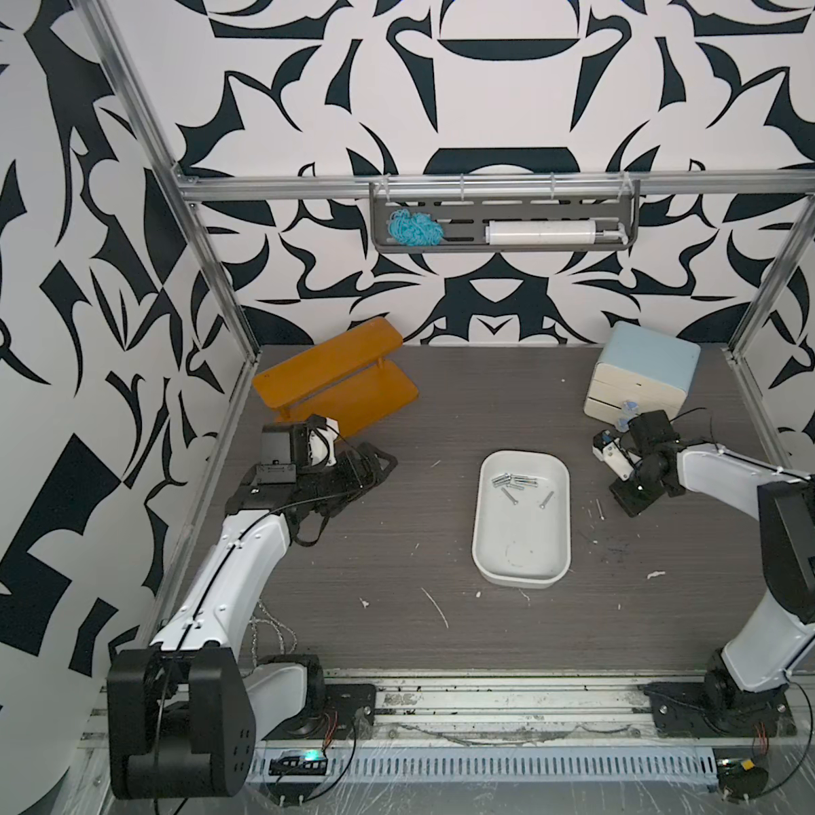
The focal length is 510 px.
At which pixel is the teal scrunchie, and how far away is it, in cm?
(416, 229), 91.9 cm
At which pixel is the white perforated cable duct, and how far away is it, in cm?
(356, 767), 71.1 cm
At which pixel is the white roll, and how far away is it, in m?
(498, 232), 0.916 m
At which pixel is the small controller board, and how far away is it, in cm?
(314, 763), 73.3 cm
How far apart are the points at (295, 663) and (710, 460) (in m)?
0.583
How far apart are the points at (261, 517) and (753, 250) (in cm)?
105.1
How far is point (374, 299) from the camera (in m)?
1.156
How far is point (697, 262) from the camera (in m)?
1.098
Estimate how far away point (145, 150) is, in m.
0.867
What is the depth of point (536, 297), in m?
1.160
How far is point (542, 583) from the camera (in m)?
0.822
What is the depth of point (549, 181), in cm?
92.3
